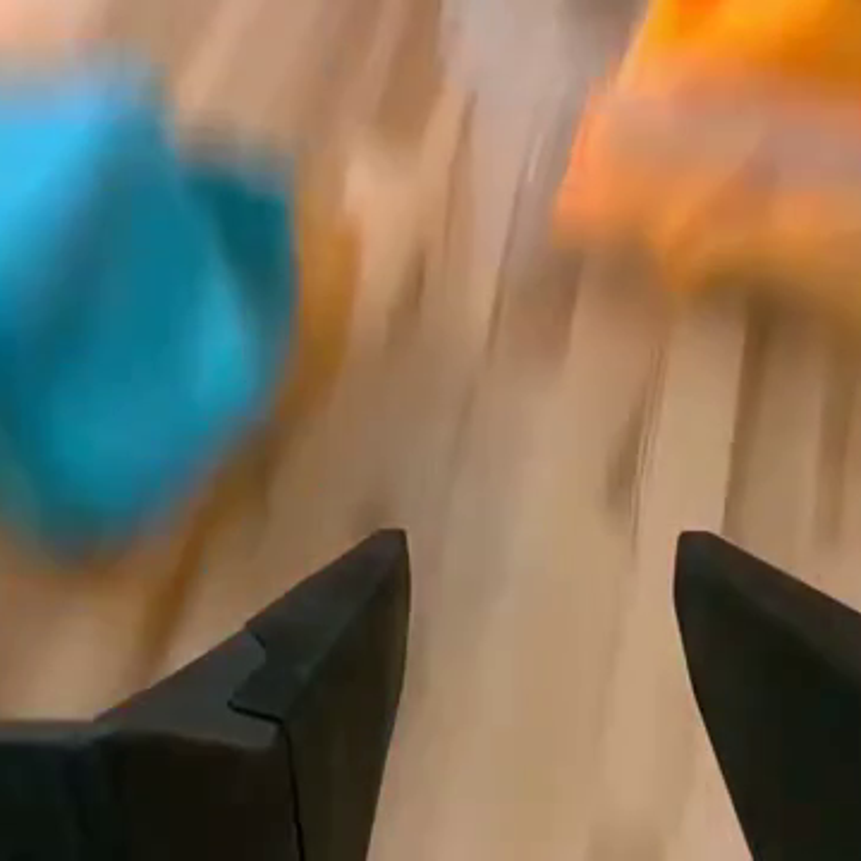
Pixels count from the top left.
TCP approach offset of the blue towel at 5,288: 14 cm.
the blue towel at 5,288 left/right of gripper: Left.
